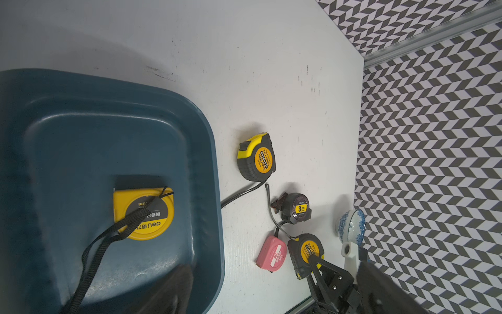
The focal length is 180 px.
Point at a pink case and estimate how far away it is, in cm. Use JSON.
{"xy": [272, 253], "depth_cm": 34.7}
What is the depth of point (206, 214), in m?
0.232
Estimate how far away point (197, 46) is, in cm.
26.5
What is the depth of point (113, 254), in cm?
20.2
